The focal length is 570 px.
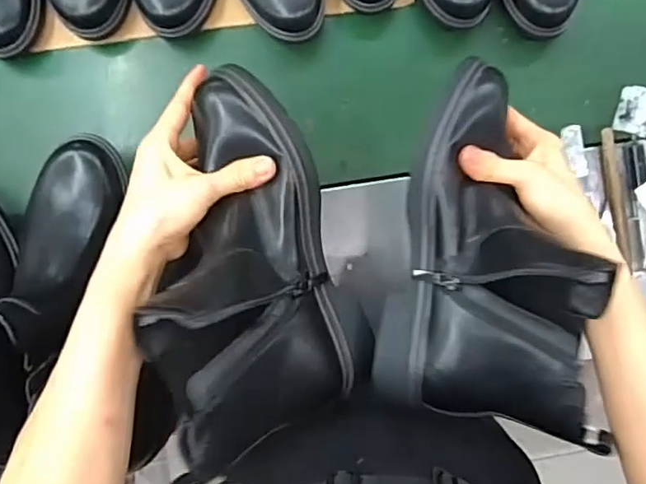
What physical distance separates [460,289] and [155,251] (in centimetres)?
21.9

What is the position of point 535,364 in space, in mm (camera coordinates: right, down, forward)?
(150, 87, 395)

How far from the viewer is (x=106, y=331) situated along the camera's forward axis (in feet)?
1.275

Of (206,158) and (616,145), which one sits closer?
(206,158)

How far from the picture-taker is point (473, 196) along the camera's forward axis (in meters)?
0.434

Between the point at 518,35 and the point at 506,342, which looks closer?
the point at 506,342

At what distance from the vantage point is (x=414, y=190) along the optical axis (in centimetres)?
43.2

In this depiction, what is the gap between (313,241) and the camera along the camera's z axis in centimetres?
45.0

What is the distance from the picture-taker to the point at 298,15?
604mm

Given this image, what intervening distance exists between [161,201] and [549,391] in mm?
307

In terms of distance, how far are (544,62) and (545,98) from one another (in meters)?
0.041

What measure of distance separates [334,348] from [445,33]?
404 millimetres

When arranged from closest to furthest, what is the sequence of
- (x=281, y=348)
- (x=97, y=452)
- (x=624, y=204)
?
(x=97, y=452)
(x=281, y=348)
(x=624, y=204)

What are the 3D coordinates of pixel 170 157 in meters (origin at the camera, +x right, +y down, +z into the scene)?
(-0.112, -0.062, 0.434)

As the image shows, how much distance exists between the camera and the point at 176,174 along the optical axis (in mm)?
430

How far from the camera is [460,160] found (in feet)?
1.405

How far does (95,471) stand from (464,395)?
0.253 m

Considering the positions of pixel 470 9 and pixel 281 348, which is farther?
pixel 470 9

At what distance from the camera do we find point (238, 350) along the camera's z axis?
39.3cm

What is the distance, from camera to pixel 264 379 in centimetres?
40.8

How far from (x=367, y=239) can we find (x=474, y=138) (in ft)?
0.719

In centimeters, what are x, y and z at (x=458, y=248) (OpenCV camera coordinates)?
(10.2, 0.5, 42.3)

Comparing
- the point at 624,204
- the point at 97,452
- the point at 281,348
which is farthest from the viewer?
the point at 624,204
